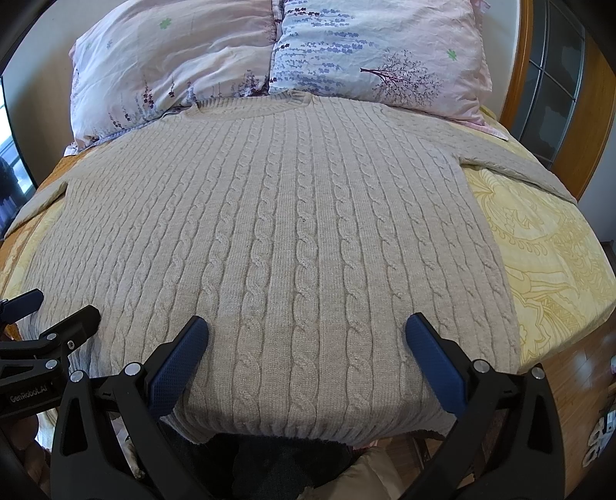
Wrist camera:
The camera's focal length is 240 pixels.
closer one (the surface at (250, 159), the surface at (444, 385)) = The surface at (444, 385)
nearest pick (the surface at (358, 303), the surface at (348, 425)) = The surface at (348, 425)
the surface at (348, 67) z distance from camera = 28.5 centimetres
depth to the surface at (353, 265) = 12.8 centimetres
the surface at (154, 366) depth (from camera) = 6.4 centimetres
